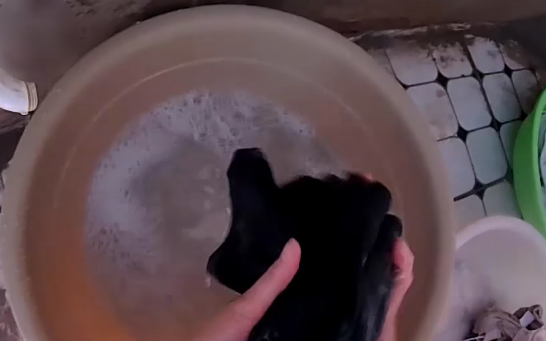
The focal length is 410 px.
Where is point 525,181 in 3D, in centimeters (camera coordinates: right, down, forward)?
(43.2, -0.1, 60.0)

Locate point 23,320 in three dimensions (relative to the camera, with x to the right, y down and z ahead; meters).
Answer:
(-0.215, 0.120, 0.282)

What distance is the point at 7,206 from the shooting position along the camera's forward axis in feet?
0.961

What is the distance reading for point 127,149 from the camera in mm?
448

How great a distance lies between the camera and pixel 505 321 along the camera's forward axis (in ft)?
1.819

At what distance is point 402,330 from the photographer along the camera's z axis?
39.5 cm

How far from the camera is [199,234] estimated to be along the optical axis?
1.413ft

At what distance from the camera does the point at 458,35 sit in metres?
0.689

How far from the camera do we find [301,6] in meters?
0.458

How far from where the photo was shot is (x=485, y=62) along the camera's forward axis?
70.0cm

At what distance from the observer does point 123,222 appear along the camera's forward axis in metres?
0.437
